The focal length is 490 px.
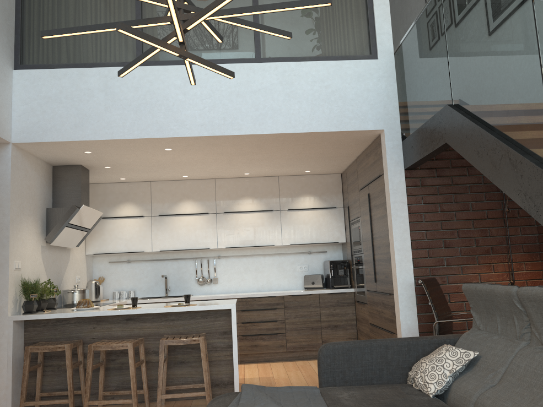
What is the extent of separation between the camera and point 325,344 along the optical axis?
3105 mm

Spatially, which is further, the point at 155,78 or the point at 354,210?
the point at 354,210

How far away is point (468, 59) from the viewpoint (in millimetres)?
3338

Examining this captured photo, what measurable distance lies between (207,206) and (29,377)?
296cm

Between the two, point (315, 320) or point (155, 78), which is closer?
point (155, 78)

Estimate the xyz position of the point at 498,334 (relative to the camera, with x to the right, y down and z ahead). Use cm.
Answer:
(129, 74, 278)

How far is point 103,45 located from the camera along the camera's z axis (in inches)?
184

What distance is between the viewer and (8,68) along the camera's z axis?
4454mm

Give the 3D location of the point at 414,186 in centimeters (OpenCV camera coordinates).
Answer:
(134, -16, 460)

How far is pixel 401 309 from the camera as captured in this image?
4.42 m

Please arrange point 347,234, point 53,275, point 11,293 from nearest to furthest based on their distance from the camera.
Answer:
point 11,293 → point 53,275 → point 347,234

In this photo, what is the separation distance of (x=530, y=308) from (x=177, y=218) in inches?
189

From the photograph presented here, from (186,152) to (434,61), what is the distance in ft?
8.41

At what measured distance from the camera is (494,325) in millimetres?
2830

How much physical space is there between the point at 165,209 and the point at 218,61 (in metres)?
2.50

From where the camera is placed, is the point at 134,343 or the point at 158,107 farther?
the point at 158,107

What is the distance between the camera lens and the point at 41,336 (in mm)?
4432

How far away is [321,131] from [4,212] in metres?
2.96

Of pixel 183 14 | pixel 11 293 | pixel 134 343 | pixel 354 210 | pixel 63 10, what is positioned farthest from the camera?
pixel 354 210

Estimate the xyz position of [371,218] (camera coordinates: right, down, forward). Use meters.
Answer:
(1.07, 0.16, 5.23)

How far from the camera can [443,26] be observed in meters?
3.71

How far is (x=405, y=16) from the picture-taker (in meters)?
7.84

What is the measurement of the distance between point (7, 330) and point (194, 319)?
1.60 meters
